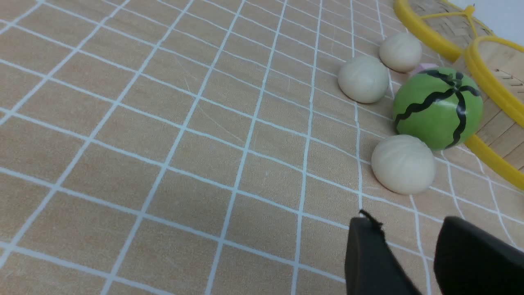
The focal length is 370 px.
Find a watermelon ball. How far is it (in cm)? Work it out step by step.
Location: (437, 103)
Edge pixels: (400, 88), (477, 126)
Span in the image = √((477 − 400)² + (126 − 88)²) = 86 px
True span ≈ 7.3 cm
Distance from the camera = focal length × true span ÷ span in the image = 370 × 7.3 ÷ 86 = 31.4 cm
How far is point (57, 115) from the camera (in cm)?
23.6
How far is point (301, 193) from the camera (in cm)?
26.7
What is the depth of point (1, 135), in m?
0.213
